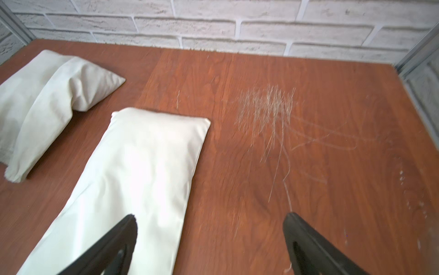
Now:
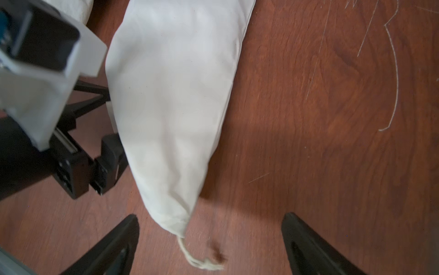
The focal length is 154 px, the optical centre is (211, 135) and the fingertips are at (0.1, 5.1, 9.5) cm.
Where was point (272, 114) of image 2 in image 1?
[209, 248]
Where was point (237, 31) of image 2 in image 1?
[187, 175]
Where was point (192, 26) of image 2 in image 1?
[151, 176]
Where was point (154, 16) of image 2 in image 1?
[119, 172]
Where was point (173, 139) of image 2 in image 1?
out of view
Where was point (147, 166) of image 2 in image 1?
out of view
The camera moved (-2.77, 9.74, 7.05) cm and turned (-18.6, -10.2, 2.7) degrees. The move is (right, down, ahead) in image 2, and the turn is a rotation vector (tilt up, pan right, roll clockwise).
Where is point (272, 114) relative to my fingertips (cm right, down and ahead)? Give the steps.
Same point in image 1: (209, 248)
Lens distortion: small, but non-square pixels can throw off triangulation
Depth by eye ≈ 18.8 cm
Right of the camera ≈ 7.4 cm
Down from the camera ≈ -2.4 cm
Offset = (right, down, depth) − fingertips = (7.4, -2.4, 18.8) − (0.1, 5.1, 9.5) = (7.3, -7.5, 9.3) cm
Between the fingers? no
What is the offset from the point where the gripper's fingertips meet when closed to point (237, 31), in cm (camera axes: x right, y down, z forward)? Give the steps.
Same point in image 1: (187, 175)
Lens distortion: small, but non-square pixels can throw off triangulation
Depth by eye ≈ 18.5 cm
Right of the camera ≈ 3.1 cm
Down from the camera ≈ -11.6 cm
Offset = (right, down, depth) − fingertips = (3.1, -11.6, 18.5) − (0.1, 5.1, 9.5) = (3.0, -16.7, 9.0) cm
Between the fingers? no
